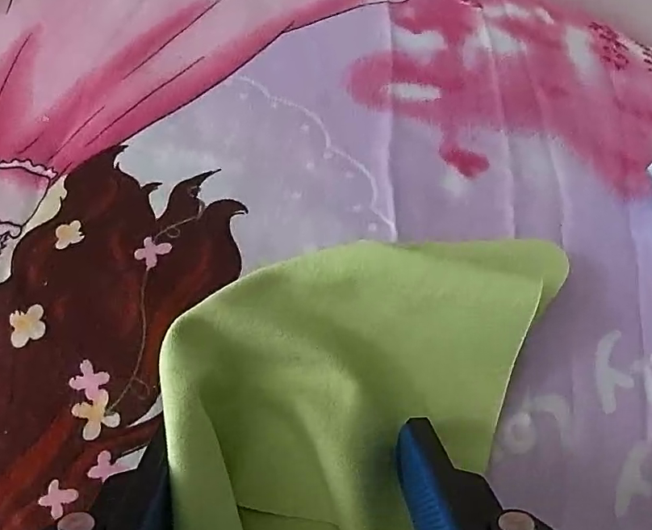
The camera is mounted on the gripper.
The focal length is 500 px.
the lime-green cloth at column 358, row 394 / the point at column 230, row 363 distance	3 centimeters
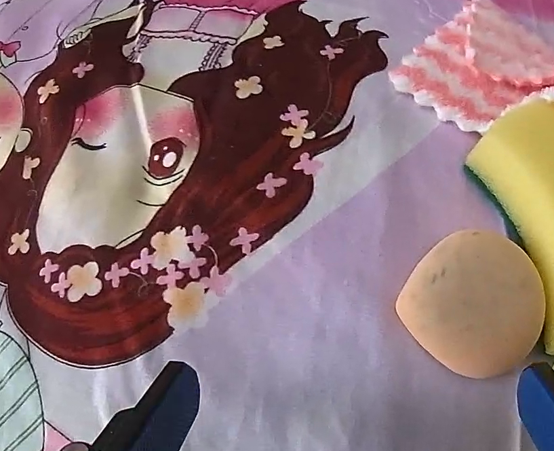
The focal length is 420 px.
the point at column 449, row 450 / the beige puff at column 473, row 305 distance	5 centimeters
